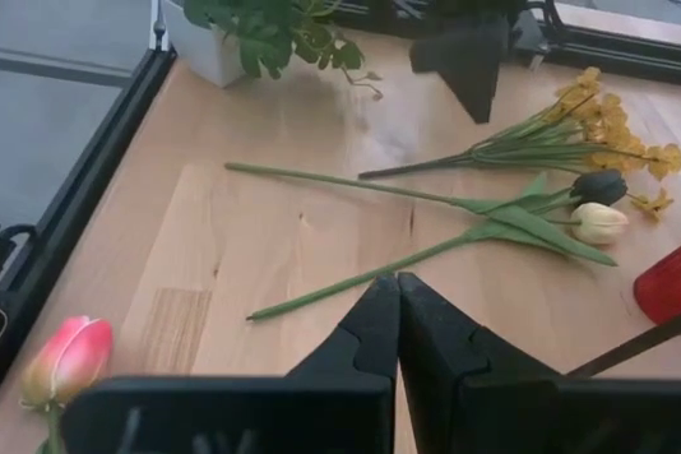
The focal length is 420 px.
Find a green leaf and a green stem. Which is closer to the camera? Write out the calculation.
Green leaf: pixel (509, 214), depth ≈ 32.3 cm
Green stem: pixel (291, 305), depth ≈ 26.8 cm
Compare the depths: 26.8 < 32.3
Closer: green stem
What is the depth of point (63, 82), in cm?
149.5
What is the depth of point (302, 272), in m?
0.285
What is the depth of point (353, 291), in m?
0.281
